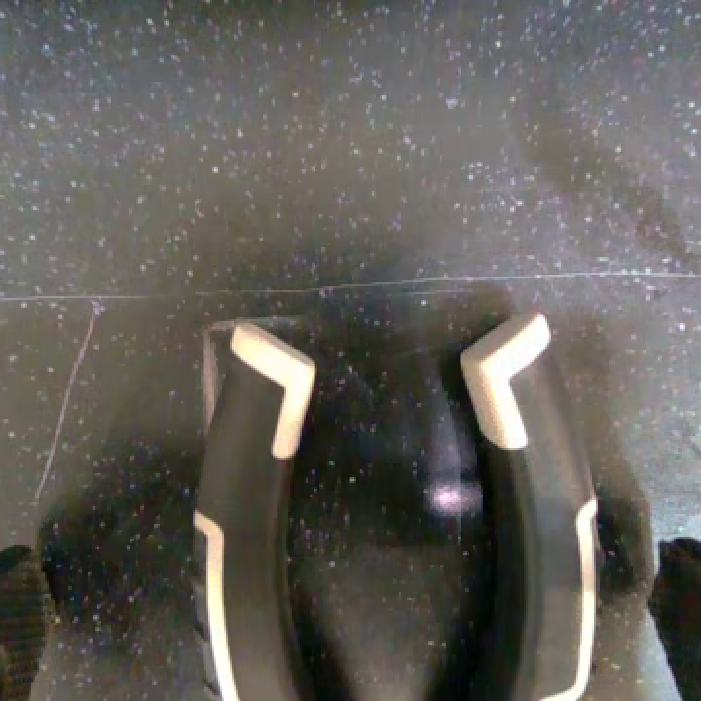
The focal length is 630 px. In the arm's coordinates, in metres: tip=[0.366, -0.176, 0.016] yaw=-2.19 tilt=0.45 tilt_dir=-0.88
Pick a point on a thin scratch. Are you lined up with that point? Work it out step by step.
Thin scratch: at (637, 273)
Where the gripper would land: (337, 579)
Offset right in the image ≈ 0.045 m
Offset up in the image ≈ 0.048 m
Image right, in the arm's axes = (cos(yaw), sin(yaw)) = (cos(-2.19), sin(-2.19)) = (-0.580, -0.814)
Image up, in the arm's axes = (-sin(yaw), cos(yaw)) = (0.814, -0.580)
Move = offset right × image right + offset up × image up = 0.045 × (-0.580, -0.814) + 0.048 × (0.814, -0.580) = (0.013, -0.064) m
Target = tip + move = (0.366, -0.176) + (0.013, -0.064) = (0.379, -0.240) m
Distance to move = √(0.013² + (-0.064)²) = 0.065 m
Lined up (within 0.02 m)? 0.065 ≥ 0.02, so no
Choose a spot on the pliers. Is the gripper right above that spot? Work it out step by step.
Pliers: at (238, 485)
Where the gripper would land: (337, 579)
Offset right in the image ≈ -0.014 m
Offset up in the image ≈ 0.018 m
Image right, in the arm's axes = (cos(yaw), sin(yaw)) = (cos(-2.19), sin(-2.19)) = (-0.580, -0.814)
Image up, in the arm's axes = (-sin(yaw), cos(yaw)) = (0.814, -0.580)
Move = offset right × image right + offset up × image up = -0.014 × (-0.580, -0.814) + 0.018 × (0.814, -0.580) = (0.023, 0.001) m
Target = tip + move = (0.366, -0.176) + (0.023, 0.001) = (0.389, -0.175) m
Distance to move = √(0.023² + 0.001²) = 0.023 m
Lined up (within 0.02 m)? 0.023 ≥ 0.02, so no
